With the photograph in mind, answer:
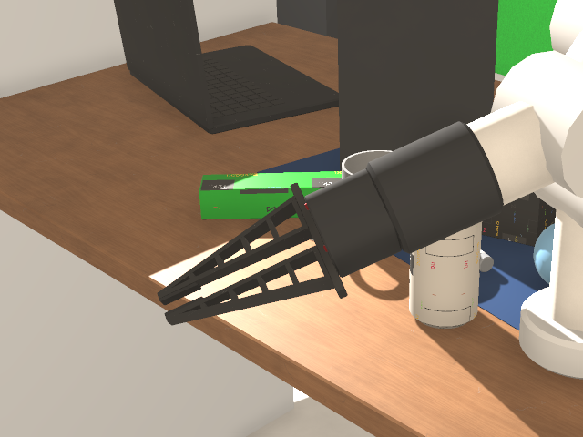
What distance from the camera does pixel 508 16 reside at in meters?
4.14

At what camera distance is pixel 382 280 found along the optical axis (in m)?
1.02

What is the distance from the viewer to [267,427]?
2218mm

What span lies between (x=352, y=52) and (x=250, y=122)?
0.28 metres

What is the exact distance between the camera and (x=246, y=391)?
2.15 meters

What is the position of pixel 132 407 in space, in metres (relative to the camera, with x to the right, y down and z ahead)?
(-0.298, 0.355, 1.940)

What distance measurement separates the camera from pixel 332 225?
0.70 metres

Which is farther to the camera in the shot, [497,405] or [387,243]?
[497,405]

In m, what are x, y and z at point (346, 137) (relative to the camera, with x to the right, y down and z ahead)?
(0.065, -0.096, 1.216)

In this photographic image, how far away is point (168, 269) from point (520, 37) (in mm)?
3336

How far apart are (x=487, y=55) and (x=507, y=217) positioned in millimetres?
200

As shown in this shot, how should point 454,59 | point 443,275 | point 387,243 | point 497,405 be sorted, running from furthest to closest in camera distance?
point 454,59, point 443,275, point 497,405, point 387,243

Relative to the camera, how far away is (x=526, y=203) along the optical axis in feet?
3.45

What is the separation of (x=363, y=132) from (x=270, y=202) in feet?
0.50

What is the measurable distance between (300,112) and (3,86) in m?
0.46

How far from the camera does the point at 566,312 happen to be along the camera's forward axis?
0.86 metres

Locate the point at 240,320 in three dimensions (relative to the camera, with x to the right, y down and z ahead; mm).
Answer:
(-47, 95, 962)

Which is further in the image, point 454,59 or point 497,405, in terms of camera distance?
point 454,59

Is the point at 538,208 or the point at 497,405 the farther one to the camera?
the point at 538,208

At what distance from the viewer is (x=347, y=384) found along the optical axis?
33.99 inches

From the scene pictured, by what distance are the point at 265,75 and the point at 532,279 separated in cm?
68.7

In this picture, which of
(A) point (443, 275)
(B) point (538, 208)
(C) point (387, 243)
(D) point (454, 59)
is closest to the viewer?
(C) point (387, 243)

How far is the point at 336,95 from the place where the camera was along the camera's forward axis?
1.48 metres
